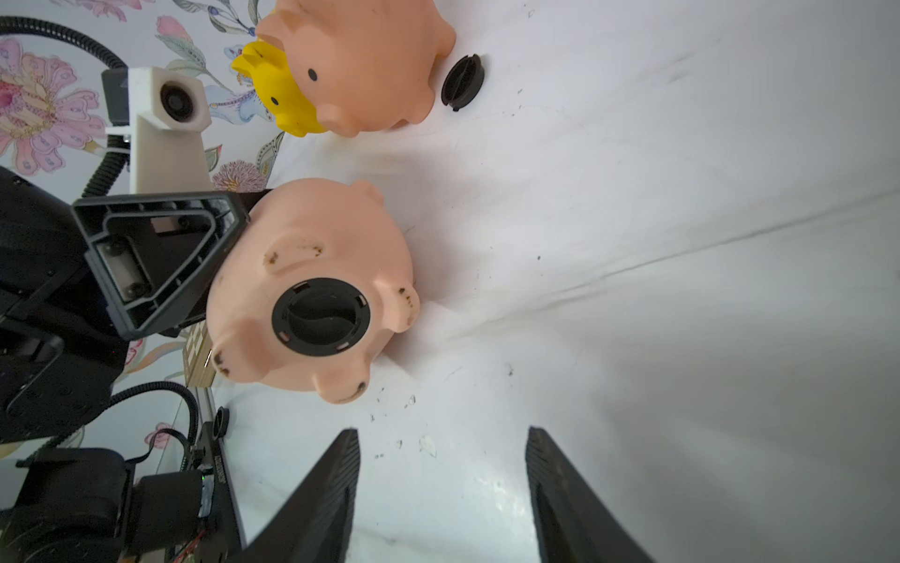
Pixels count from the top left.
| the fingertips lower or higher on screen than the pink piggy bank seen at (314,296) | lower |
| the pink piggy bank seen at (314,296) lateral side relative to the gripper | left |
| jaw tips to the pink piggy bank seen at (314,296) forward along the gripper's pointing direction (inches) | 2.3 |
